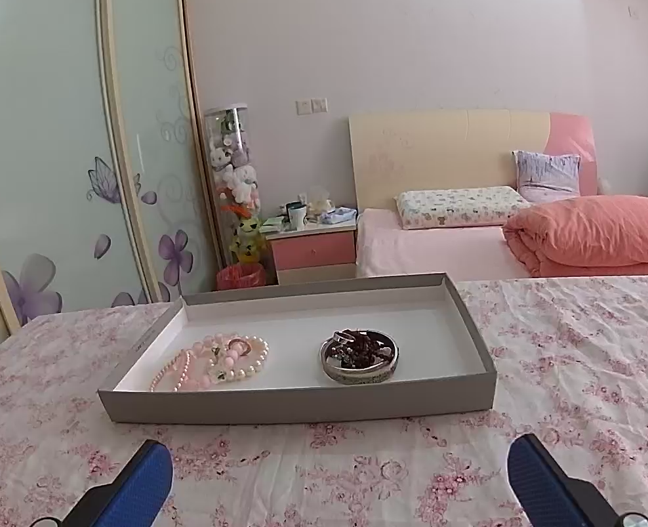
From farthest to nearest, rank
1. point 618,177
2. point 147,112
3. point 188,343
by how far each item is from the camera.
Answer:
point 618,177 > point 147,112 > point 188,343

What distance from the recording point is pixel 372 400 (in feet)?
0.90

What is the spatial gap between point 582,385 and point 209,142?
86.90 inches

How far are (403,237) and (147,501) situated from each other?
1.76 m

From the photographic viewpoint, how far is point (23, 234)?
3.259 ft

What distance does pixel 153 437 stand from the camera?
0.953 feet

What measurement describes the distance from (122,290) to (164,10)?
5.259 feet

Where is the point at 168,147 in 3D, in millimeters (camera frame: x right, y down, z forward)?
(-808, -627, 1955)

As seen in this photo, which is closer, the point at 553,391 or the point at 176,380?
the point at 553,391

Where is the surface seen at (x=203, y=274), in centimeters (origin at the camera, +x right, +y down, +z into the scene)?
(-69.4, 5.2, 227.2)

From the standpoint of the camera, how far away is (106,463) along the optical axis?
0.857 ft

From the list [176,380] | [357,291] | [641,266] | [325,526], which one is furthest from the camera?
[641,266]

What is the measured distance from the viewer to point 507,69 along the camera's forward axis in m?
2.05

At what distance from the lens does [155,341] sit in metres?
0.42

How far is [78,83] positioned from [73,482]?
60.60 inches

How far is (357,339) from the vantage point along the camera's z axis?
0.37 metres

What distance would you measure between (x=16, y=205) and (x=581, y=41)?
2962mm

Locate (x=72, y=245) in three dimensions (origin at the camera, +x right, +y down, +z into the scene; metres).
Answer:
(-0.883, -0.096, 1.230)

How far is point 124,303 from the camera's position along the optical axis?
59.71 inches

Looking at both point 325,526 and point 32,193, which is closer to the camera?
point 325,526

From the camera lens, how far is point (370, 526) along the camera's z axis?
0.19 meters

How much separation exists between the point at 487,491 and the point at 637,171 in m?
2.88

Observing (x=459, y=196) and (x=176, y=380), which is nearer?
(x=176, y=380)
